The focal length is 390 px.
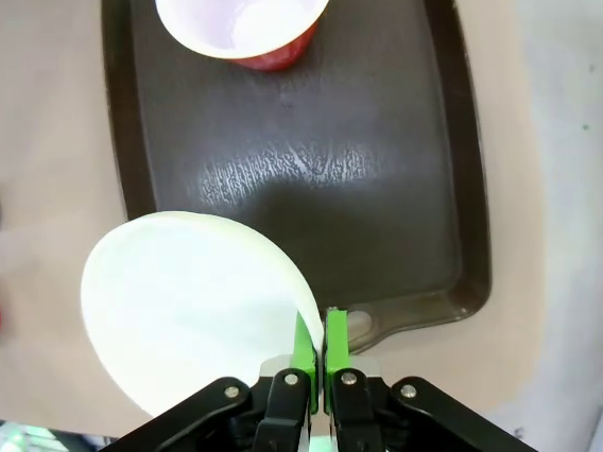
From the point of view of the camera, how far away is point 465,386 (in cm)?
33.5

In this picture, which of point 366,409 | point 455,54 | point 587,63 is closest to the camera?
point 366,409

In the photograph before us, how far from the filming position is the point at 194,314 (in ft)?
0.533

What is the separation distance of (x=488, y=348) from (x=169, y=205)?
1.057 ft

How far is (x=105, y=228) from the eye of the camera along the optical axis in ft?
1.073

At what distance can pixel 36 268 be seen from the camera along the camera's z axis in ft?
1.115

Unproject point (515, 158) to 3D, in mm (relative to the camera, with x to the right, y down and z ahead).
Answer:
(185, -59, 295)

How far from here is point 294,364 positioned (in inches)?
4.35

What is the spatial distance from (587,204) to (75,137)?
1539mm

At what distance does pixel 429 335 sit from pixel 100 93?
37.2 centimetres

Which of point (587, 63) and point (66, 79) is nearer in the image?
point (66, 79)

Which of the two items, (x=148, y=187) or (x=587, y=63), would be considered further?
(x=587, y=63)

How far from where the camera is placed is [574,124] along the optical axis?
1118mm

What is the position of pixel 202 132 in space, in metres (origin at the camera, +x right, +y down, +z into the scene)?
(-0.081, -0.077, 0.302)

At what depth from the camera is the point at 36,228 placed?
33.2 cm

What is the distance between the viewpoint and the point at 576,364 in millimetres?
1278

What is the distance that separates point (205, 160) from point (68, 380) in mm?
304

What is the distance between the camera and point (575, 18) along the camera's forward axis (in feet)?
3.388

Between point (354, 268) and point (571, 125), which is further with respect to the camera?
point (571, 125)

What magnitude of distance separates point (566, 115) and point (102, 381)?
1.502 metres

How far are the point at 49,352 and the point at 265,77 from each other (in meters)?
0.374

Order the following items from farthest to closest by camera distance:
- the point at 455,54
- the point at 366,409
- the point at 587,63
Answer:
1. the point at 587,63
2. the point at 455,54
3. the point at 366,409

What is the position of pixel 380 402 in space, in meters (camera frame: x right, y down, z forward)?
(0.021, 0.048, 0.096)
